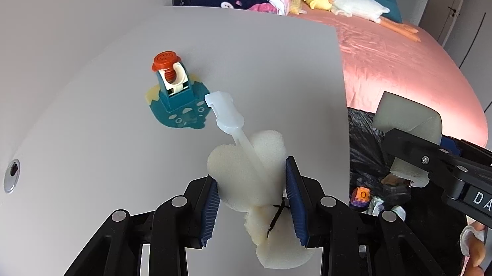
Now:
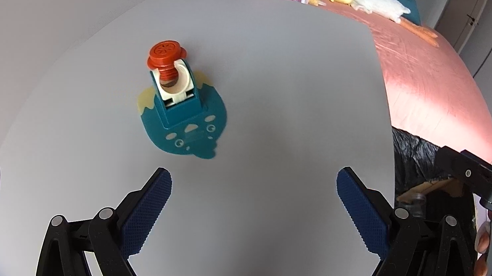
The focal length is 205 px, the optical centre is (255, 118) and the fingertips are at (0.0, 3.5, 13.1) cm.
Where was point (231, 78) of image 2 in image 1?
[216, 75]
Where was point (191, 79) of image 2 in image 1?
[186, 75]
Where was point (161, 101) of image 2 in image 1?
[165, 92]
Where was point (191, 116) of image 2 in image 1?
[187, 102]
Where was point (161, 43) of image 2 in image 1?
[162, 53]
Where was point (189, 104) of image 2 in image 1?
[185, 93]
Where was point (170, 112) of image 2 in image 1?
[171, 100]
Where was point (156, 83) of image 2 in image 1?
[161, 78]
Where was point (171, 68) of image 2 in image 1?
[170, 70]
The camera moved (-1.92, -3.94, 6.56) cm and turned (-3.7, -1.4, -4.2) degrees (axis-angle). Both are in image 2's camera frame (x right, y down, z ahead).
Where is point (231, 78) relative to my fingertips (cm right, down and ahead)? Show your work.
Same point in image 1: (216, 75)
Lens distortion: too large to triangulate
Depth ≈ 21.6 cm
Right of the camera = (x − centre x) × depth / focal length = (231 − 255) × 21.6 / 205 = -2.5 cm
Down from the camera = (y − centre y) × depth / focal length = (78 − 118) × 21.6 / 205 = -4.2 cm
Offset = (right, down, depth) − fingertips = (-2.5, -4.2, 21.6) − (0.0, 3.5, 13.1) = (-2.5, -7.7, 8.5) cm
Would the fingertips close on that exact spot? no
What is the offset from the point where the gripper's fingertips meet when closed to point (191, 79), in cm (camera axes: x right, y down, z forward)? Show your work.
Same point in image 1: (186, 75)
Lens distortion: too large to triangulate
Depth ≈ 15.6 cm
Right of the camera ≈ -5.1 cm
Down from the camera ≈ -3.1 cm
Offset = (right, down, depth) − fingertips = (-5.1, -3.1, 15.6) − (0.0, 3.5, 13.1) = (-5.1, -6.6, 2.5) cm
Would the fingertips close on that exact spot? no
